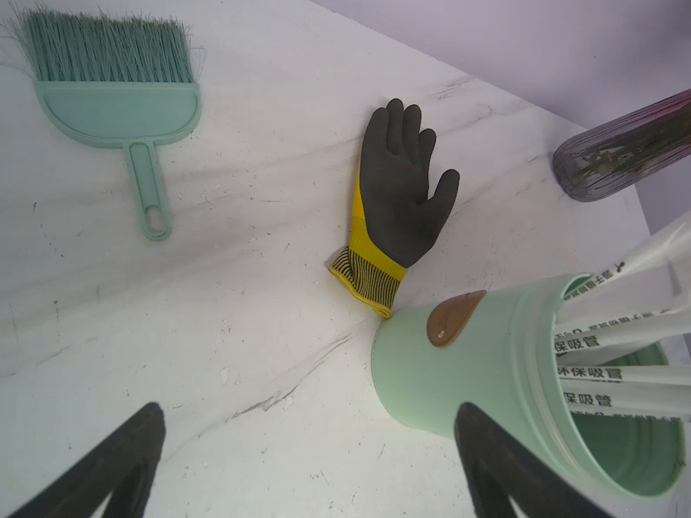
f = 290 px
(1) Lateral offset, tool tip to the cup at (444, 371)?
Solution: Taken left-right from the claw, the cup at (444, 371) is located 3.6 in to the right.
(2) As the gripper's camera sees it, which way, up or down, to aim at the green hand brush at (114, 97)?
Solution: As shown by the wrist cam, the gripper reaches the green hand brush at (114, 97) in aim by moving up.
(3) How should I move, left or right, to get my gripper in line with the green hand brush at (114, 97)?
Solution: To reach the green hand brush at (114, 97), the hand has to go left.
